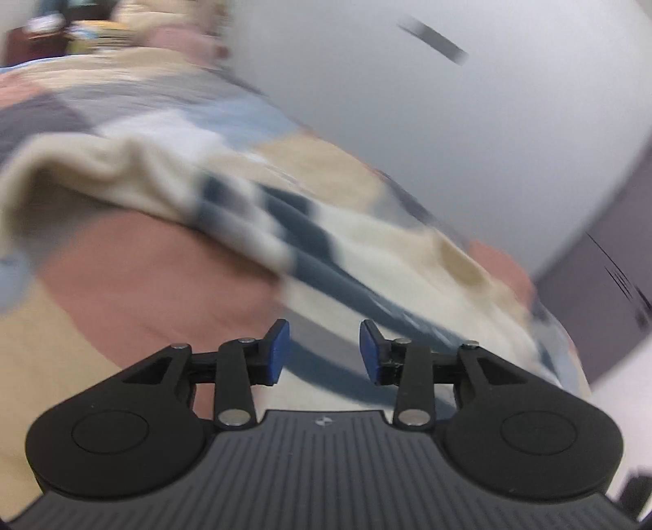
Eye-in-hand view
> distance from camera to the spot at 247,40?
The spot at 247,40 sits about 1452 millimetres away.
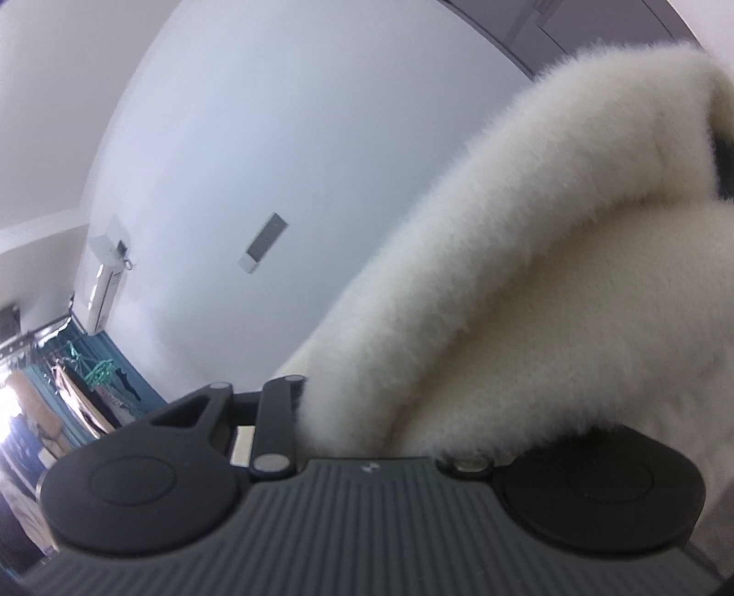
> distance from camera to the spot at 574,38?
The spot at 574,38 sits about 759 millimetres away.
